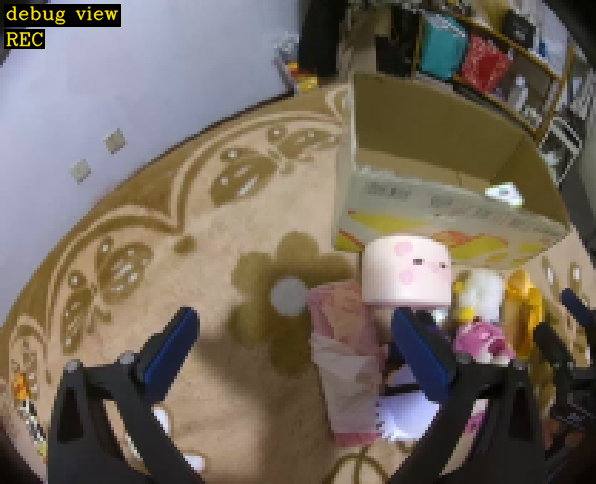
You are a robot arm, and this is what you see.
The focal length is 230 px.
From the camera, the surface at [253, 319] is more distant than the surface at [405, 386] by 5.6 cm.
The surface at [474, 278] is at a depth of 16.2 cm.
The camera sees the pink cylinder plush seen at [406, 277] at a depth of 14.6 cm.
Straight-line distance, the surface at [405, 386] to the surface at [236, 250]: 18.3 cm.
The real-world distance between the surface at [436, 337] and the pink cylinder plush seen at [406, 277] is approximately 7.5 cm.
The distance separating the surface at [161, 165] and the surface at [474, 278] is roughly 42.4 cm.
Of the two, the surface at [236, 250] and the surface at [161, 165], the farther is the surface at [161, 165].
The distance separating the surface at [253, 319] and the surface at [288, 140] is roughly 24.7 cm.
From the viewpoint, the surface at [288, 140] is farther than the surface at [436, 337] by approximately 23.1 cm.
